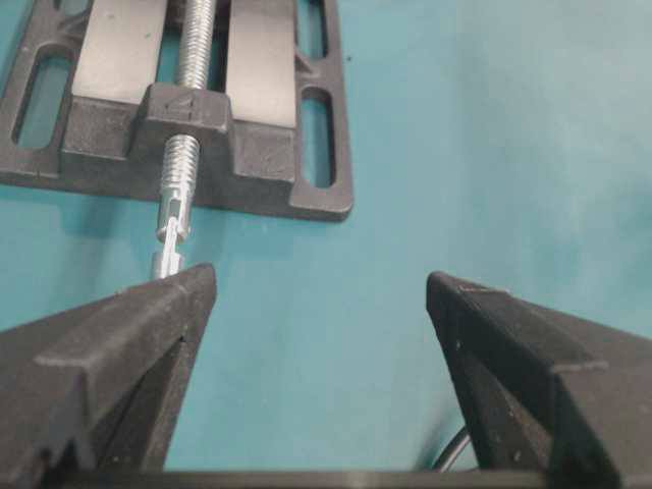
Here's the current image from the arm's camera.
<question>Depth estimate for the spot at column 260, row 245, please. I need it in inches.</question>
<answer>11.8 in</answer>
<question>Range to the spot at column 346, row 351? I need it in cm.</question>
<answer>28.2 cm</answer>
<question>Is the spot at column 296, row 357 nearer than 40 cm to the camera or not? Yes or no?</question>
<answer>yes</answer>
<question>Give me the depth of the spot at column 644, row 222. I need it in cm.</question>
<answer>37.6 cm</answer>
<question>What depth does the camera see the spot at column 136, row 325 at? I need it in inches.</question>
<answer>4.3 in</answer>
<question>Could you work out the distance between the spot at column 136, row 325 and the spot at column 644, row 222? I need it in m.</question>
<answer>0.348 m</answer>
